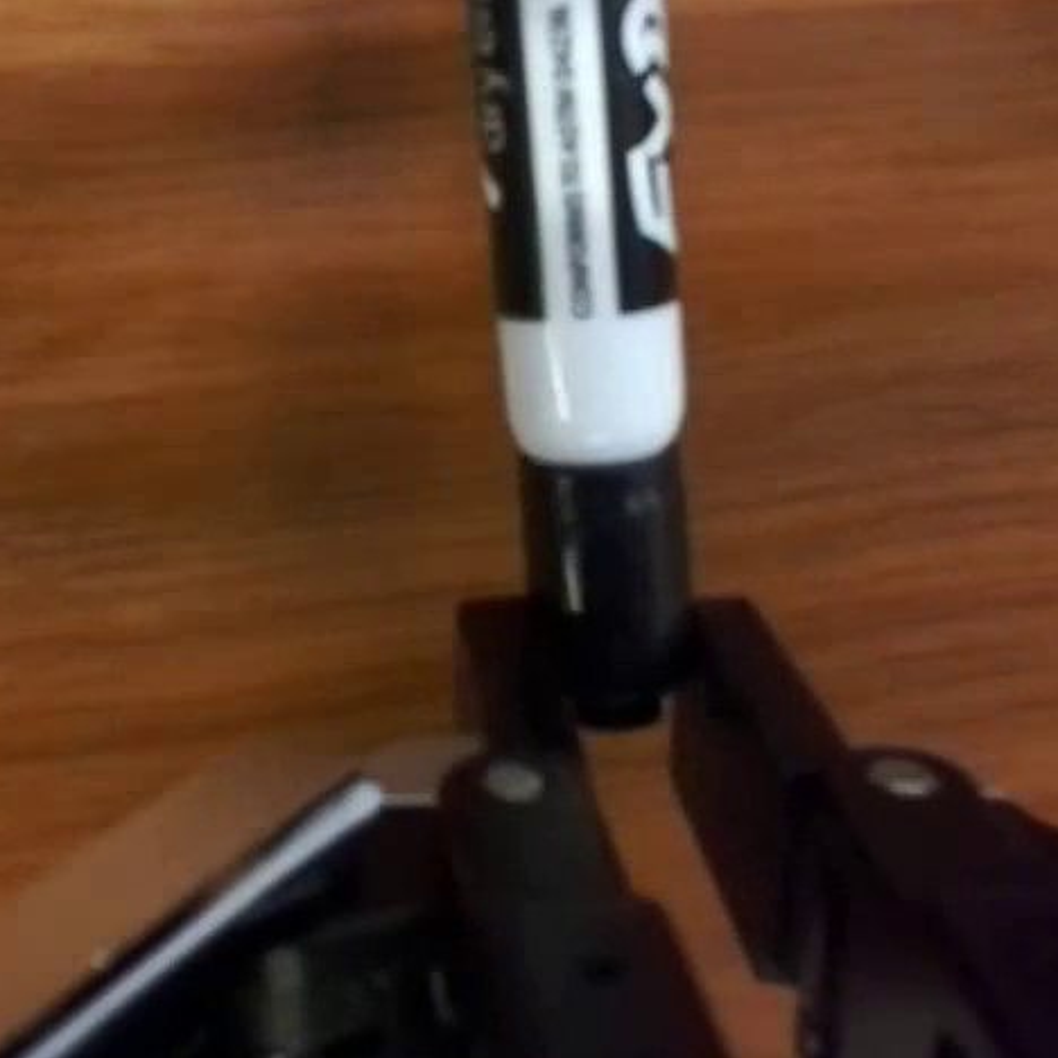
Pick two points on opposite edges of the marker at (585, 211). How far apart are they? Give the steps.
Physical size ~ 1.6 cm
Edges: (489, 218), (672, 206)
Size in the image = sqrt((672 - 489)**2 + (218 - 206)**2) = 183 px
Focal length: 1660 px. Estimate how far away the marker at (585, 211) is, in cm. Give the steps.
Distance from the camera = focal length * physical size / size in the image = 1660 * 1.6 / 183 = 14.5 cm
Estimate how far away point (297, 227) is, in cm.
19.1
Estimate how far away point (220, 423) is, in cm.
20.0
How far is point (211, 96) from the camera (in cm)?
18.7
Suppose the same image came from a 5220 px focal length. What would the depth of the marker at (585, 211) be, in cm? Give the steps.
Distance from the camera = focal length * physical size / size in the image = 5220 * 1.6 / 183 = 45.6 cm
